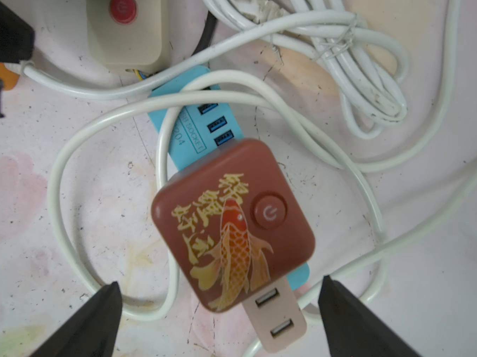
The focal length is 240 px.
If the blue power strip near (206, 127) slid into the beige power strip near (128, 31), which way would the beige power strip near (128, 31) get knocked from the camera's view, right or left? left
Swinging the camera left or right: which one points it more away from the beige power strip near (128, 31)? right
